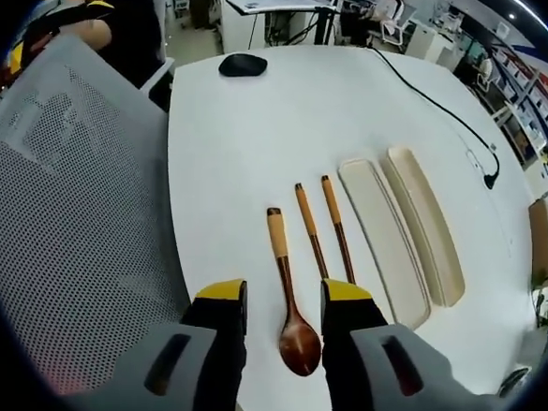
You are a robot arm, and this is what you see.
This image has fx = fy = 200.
| camera range to the point at 439,246 (meters) | 0.19 |
| camera range to the point at 218,127 (meters) | 0.27 |
| camera range to the point at 223,250 (meters) | 0.21 |
